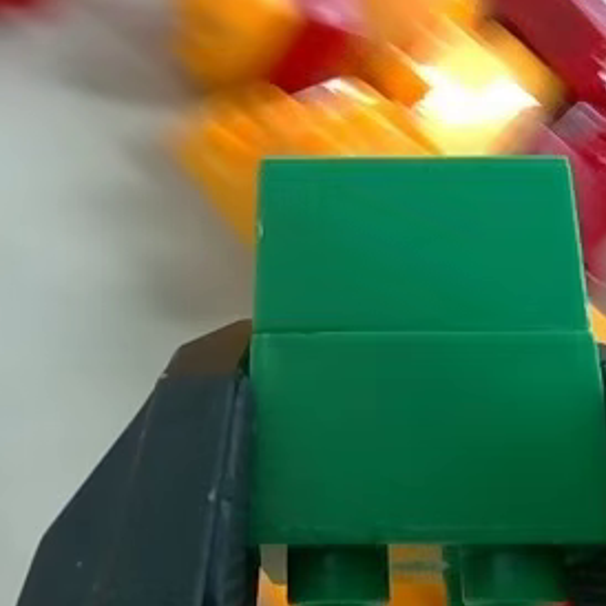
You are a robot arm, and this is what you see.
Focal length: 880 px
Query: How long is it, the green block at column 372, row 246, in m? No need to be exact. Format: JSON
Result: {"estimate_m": 0.03}
